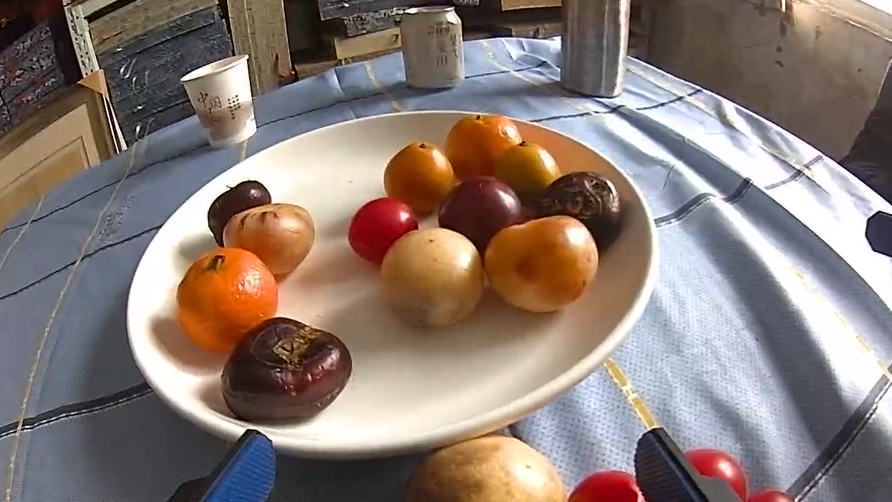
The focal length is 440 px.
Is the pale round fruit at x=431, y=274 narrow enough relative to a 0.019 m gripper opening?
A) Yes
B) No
B)
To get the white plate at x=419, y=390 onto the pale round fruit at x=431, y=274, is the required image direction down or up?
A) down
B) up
B)
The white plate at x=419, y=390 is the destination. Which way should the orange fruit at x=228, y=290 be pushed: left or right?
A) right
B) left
A)
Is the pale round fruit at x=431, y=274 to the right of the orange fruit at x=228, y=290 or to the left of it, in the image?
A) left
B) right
B)
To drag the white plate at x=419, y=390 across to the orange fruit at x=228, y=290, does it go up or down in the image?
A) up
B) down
A)
